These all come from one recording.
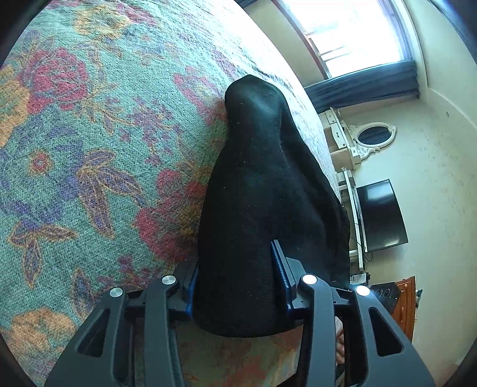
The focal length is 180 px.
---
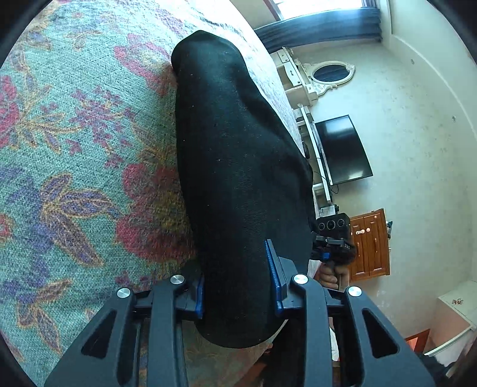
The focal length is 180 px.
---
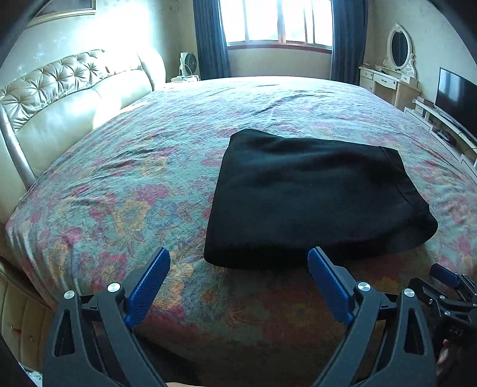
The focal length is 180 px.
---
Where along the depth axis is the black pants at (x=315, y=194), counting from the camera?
19.1 cm
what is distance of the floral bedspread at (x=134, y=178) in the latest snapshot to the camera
35.0 cm
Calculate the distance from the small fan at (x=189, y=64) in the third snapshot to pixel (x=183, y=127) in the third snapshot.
236.2 cm
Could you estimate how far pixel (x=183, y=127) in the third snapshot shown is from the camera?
53.0 cm
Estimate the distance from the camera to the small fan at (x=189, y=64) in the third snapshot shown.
204.0 cm
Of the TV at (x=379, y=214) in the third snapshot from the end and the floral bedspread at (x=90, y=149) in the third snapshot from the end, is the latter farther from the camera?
Nope
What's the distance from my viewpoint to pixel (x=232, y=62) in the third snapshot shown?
239.1 cm
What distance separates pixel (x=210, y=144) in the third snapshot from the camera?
42.0 cm
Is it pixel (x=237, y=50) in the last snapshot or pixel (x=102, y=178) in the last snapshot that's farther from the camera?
Pixel (x=237, y=50) in the last snapshot
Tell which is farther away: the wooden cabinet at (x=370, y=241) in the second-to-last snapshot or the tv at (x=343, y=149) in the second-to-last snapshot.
The tv
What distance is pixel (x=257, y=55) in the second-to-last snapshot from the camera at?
63.4 cm
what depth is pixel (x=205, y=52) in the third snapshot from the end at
19.1 cm
